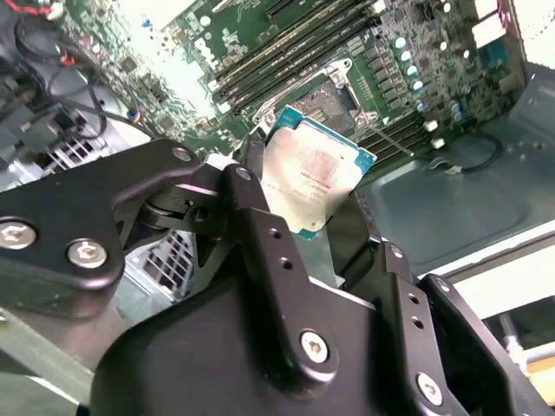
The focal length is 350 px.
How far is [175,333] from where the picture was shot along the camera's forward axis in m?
0.062

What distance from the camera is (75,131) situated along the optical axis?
278mm

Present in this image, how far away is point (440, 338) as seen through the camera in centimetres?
10.5

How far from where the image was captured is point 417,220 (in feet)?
0.943

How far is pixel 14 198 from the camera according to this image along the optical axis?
0.220ft

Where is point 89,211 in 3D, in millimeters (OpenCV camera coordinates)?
(-40, 1, 74)

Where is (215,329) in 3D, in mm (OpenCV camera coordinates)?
(-12, 24, 67)

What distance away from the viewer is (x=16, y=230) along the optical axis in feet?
0.202

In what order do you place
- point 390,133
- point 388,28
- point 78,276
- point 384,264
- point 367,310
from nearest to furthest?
point 78,276 → point 367,310 → point 384,264 → point 388,28 → point 390,133

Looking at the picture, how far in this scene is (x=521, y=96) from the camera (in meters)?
0.265

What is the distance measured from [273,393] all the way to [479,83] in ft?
1.110

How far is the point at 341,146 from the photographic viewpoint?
0.479 feet

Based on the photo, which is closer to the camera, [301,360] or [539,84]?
[301,360]

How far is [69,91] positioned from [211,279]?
11.60 inches

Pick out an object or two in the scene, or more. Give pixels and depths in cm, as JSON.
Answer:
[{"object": "small square silver-topped cpu", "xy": [315, 173], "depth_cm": 14.8}]

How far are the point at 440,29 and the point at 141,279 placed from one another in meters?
0.348

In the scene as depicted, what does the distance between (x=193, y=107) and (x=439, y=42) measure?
222 mm

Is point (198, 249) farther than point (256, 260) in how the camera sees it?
Yes
